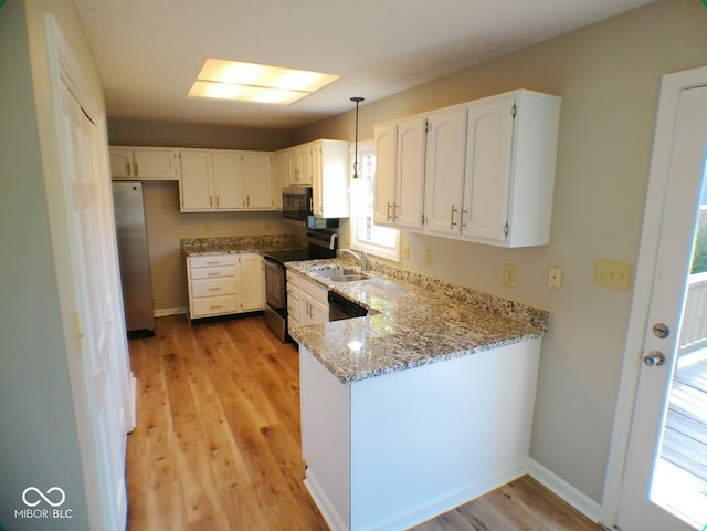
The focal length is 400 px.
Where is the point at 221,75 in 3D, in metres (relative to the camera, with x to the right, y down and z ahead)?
(-0.96, -1.38, 2.94)

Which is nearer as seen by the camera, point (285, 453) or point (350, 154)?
point (285, 453)

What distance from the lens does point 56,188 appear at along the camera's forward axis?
45.6 inches

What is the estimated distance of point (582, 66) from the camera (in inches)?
75.7

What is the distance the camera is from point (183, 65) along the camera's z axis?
252cm

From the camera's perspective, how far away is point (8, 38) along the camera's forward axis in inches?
40.2

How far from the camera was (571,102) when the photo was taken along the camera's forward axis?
77.8 inches

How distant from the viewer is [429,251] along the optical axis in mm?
3037

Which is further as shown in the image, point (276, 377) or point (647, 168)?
point (276, 377)

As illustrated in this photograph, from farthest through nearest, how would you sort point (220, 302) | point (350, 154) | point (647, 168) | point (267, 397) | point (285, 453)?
point (220, 302) → point (350, 154) → point (267, 397) → point (285, 453) → point (647, 168)

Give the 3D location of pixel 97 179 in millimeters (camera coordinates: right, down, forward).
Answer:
(-1498, -501, 2365)

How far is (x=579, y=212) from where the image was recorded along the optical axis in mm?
1989

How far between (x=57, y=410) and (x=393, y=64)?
2.40 meters

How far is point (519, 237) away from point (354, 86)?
1.75 meters

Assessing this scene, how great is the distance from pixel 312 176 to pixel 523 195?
8.44 feet

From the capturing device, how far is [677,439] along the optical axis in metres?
1.71

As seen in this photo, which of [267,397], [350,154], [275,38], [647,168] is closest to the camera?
[647,168]

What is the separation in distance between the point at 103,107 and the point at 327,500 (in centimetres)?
302

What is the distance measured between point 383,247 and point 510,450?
1.93 meters

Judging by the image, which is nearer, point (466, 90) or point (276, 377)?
point (466, 90)

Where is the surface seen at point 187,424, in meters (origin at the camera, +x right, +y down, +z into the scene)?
(-1.17, 1.11, 2.84)

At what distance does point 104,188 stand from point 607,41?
2.93 meters

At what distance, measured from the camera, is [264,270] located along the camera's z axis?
16.1 feet
